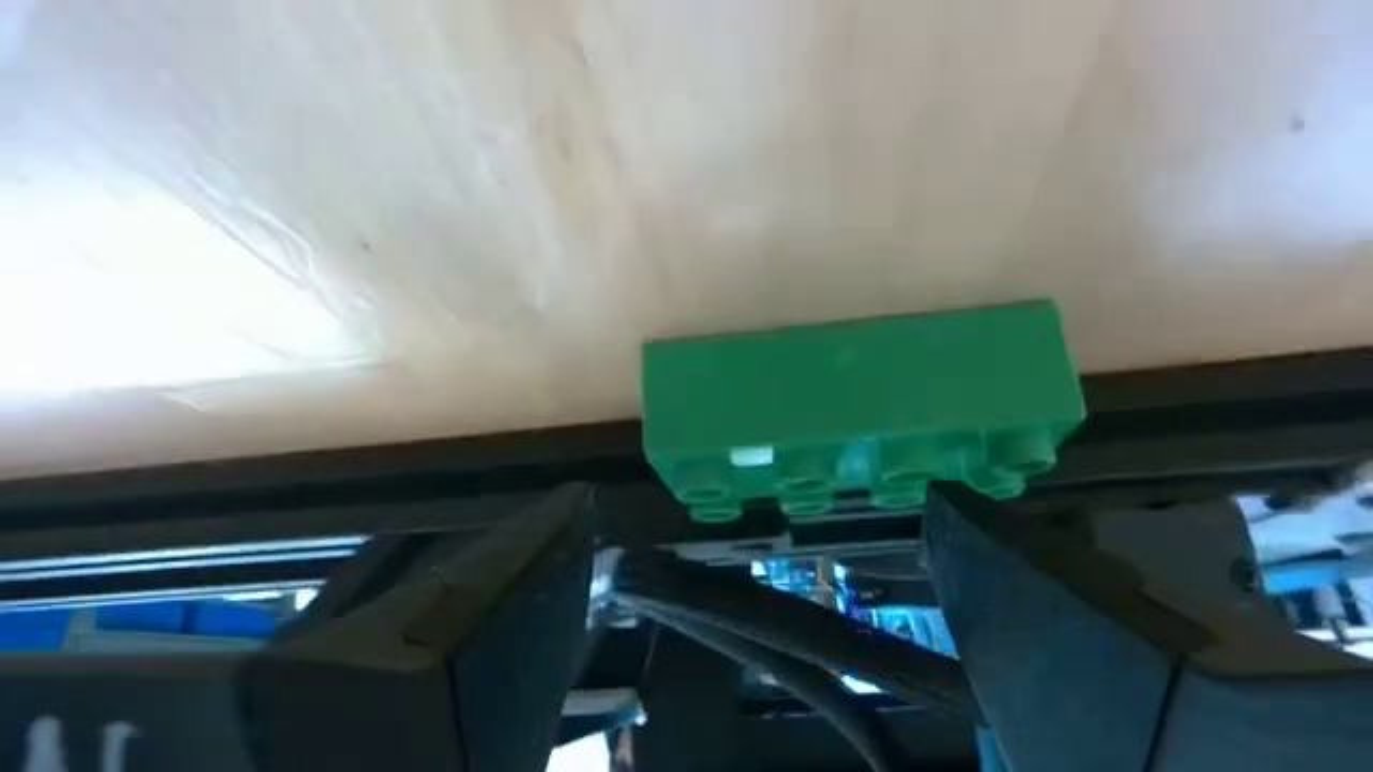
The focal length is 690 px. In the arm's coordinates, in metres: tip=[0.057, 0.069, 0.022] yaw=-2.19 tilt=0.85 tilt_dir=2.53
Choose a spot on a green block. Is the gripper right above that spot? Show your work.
Green block: at (889, 404)
Going straight down, the gripper lands at: (755, 491)
Offset right in the picture ≈ 0.018 m
Offset up in the picture ≈ 0.015 m
Picture right, in the arm's axes = (cos(yaw), sin(yaw)) = (cos(-2.19), sin(-2.19)) = (-0.580, -0.814)
Picture up, in the arm's axes = (-sin(yaw), cos(yaw)) = (0.814, -0.580)
Move = offset right · picture right + offset up · picture up = 0.018 · (-0.580, -0.814) + 0.015 · (0.814, -0.580) = (0.002, -0.023) m
New position = tip + move = (0.057, 0.069) + (0.002, -0.023) = (0.059, 0.046) m
Length of the move = √(0.002² + (-0.023)²) = 0.023 m
Lined up (within 0.02 m)? 0.023 ≥ 0.02, so no
